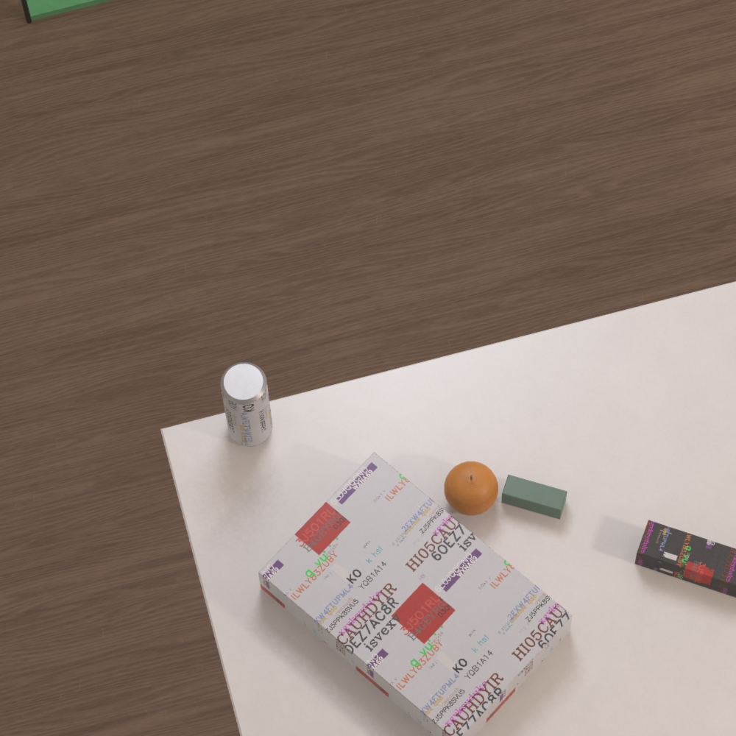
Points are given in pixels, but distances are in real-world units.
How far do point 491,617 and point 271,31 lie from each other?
1.640 metres

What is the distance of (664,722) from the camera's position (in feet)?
10.357

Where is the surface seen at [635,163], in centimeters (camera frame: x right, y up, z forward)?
(42.3, 32.4, 442.5)

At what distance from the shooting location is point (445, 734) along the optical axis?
311.0 cm

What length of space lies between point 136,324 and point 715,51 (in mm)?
1035

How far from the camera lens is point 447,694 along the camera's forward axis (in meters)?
3.119

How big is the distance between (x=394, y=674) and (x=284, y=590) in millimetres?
160

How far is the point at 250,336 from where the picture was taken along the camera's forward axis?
14.163 feet

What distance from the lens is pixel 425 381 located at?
10.938ft

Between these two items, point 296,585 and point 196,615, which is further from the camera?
point 196,615

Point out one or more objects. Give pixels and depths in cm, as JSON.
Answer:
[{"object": "block", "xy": [533, 497], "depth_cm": 323.9}, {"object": "can", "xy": [246, 403], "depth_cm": 318.5}]

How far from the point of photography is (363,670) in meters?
3.166

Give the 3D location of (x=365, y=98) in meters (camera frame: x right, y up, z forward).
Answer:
(-0.004, 0.433, 4.483)

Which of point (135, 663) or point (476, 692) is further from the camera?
point (135, 663)

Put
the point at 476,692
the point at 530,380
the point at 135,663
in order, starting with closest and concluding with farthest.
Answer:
the point at 476,692
the point at 530,380
the point at 135,663

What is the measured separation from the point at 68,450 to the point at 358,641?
1.201m

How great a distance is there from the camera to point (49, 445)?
425.0 centimetres

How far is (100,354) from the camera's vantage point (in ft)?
14.141
